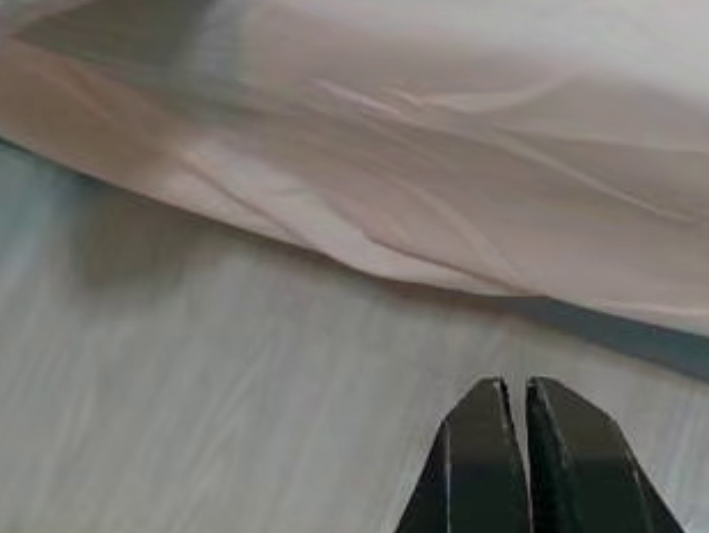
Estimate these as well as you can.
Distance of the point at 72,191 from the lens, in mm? 924mm.
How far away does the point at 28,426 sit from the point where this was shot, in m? 0.846m.
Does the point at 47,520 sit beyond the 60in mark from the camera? No.
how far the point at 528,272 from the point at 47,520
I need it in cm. 54.8cm.
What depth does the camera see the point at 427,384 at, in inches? 28.4in.
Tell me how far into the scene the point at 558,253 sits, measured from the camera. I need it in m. 0.415m.
